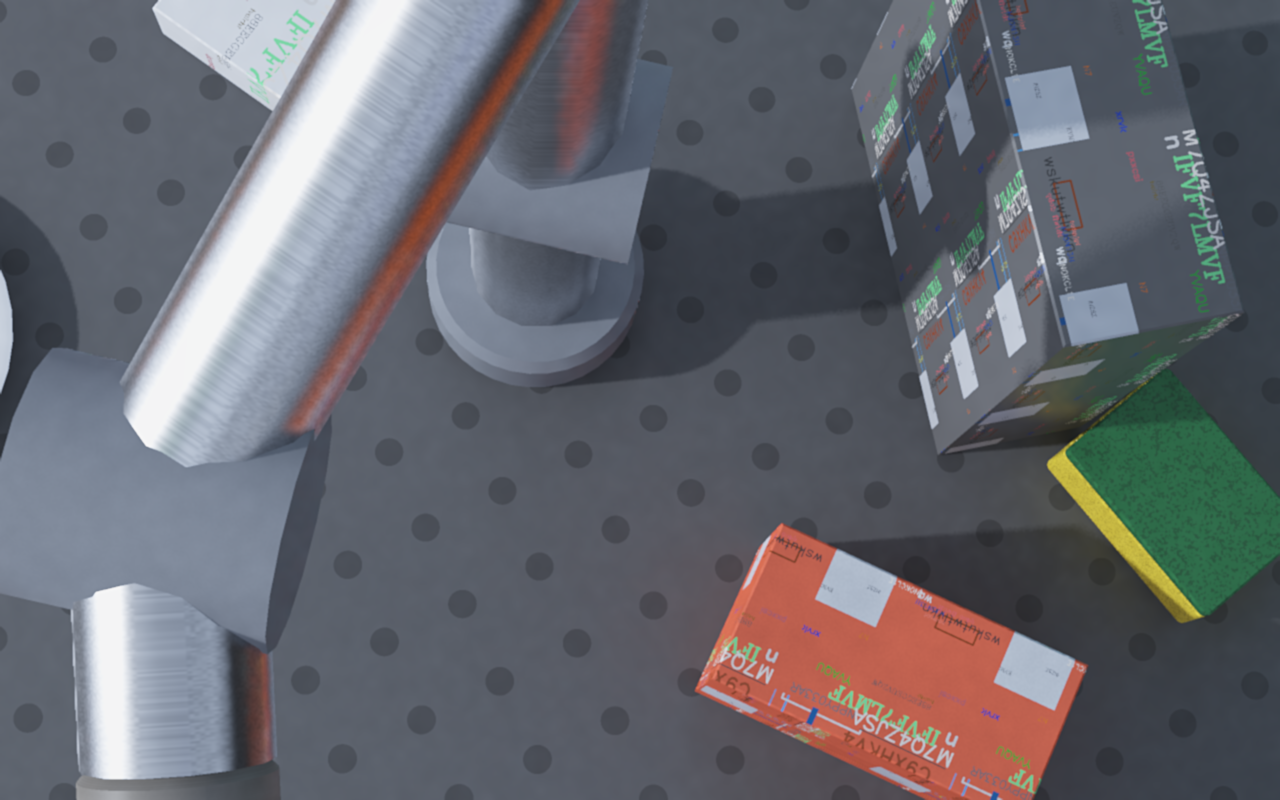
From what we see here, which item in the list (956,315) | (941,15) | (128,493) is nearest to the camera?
(128,493)

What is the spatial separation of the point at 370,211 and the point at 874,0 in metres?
0.471

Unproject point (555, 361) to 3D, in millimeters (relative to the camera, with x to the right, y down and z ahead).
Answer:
(-34, -15, 869)

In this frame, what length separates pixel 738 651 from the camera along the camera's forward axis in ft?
2.662

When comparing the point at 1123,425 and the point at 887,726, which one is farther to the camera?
the point at 1123,425

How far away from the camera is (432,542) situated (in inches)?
34.89

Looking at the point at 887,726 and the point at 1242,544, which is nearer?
the point at 887,726

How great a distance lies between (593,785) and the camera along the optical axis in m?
0.871

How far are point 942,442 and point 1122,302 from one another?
0.195 m

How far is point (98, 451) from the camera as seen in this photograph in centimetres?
54.4

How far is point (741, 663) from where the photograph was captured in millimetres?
811

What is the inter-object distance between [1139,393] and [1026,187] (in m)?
0.195

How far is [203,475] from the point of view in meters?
0.545

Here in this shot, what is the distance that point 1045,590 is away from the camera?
89.9cm

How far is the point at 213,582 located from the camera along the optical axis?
21.49 inches

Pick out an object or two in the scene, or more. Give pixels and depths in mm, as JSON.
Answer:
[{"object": "box", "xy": [1040, 207], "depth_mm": 713}]

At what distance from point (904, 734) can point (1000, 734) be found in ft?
0.119

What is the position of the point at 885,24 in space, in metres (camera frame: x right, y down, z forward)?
(0.097, -0.148, 0.855)
